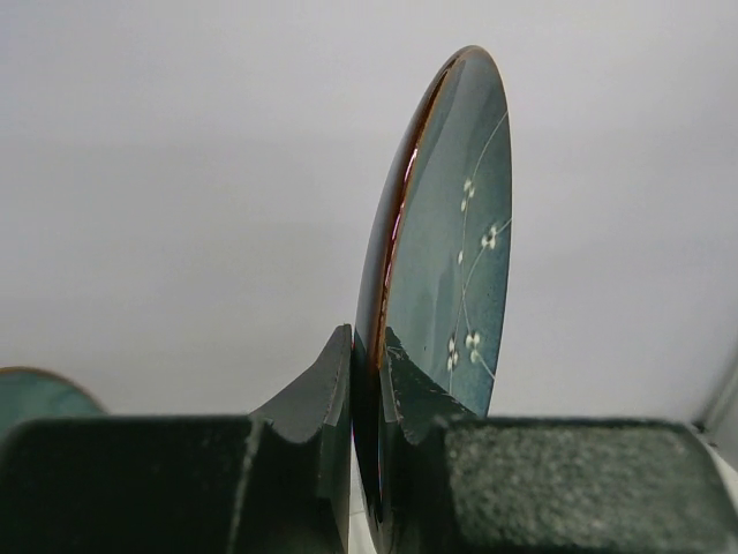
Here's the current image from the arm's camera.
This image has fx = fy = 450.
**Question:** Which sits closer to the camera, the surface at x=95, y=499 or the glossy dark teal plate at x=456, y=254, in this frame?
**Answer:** The surface at x=95, y=499.

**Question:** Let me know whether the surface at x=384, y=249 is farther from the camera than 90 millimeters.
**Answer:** Yes.

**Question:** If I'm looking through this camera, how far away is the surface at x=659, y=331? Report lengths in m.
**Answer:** Estimated at 0.723 meters.

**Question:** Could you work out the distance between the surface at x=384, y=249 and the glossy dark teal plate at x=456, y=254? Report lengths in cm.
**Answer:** 11.2 centimeters

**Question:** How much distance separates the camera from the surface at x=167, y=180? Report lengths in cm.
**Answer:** It's about 42.6 centimeters away.

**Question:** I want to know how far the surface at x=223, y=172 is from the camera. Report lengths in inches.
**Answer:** Maybe 17.1 inches.

